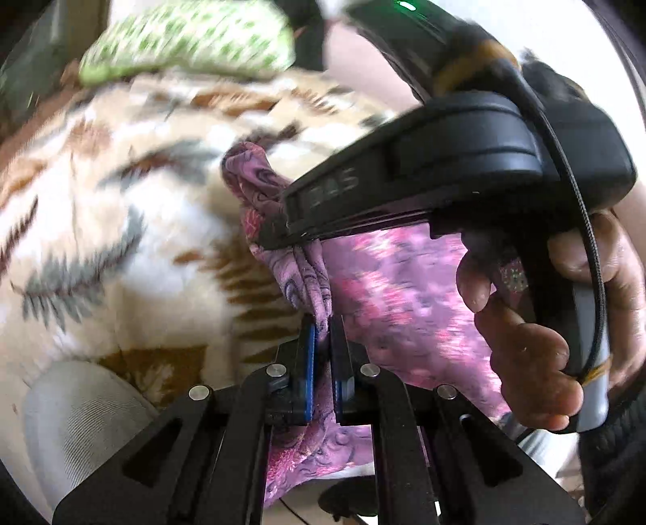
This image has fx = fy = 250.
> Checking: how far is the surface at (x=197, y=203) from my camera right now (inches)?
~9.5 in
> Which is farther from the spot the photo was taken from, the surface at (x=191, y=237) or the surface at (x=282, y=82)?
the surface at (x=282, y=82)
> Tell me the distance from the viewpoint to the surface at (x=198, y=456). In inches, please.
~1.8 in
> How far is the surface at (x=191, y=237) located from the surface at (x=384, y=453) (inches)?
~9.3 in
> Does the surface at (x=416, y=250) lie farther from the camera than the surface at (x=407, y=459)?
yes
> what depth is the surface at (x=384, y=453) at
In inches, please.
~1.8 in
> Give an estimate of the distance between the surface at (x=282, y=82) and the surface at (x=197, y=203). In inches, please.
~17.3 in
